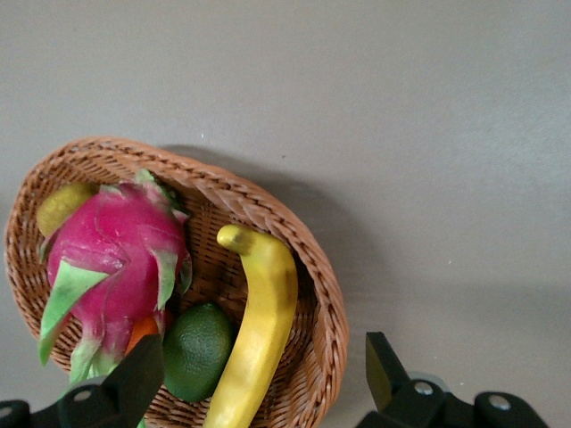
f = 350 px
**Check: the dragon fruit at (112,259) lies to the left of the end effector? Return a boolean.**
true

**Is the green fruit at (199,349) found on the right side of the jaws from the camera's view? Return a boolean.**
false

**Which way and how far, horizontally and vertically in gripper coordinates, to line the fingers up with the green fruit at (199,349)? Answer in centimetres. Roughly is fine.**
left 6cm / down 7cm

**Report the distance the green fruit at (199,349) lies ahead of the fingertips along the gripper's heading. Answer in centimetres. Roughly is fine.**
11cm

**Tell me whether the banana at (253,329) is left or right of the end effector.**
left

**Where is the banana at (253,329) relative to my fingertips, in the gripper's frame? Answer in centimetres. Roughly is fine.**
left 2cm / down 4cm / forward 11cm

